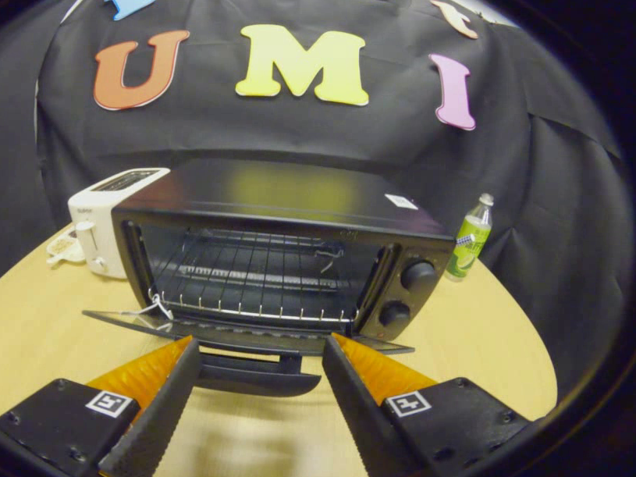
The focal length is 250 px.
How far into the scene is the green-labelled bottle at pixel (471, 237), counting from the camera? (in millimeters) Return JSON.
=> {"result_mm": 409}
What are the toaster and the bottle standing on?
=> A light wooden table
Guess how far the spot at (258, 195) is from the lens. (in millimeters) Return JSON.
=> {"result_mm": 235}
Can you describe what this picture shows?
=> A gripper with orange fingers faces a black toaster oven with its door open on a light wooden table, with a white toaster on the left, a green-labelled bottle on the right, and colourful letters on a black cloth backdrop behind.
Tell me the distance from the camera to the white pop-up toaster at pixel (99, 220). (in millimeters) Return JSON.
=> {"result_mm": 246}
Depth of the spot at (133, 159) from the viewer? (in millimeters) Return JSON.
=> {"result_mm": 500}
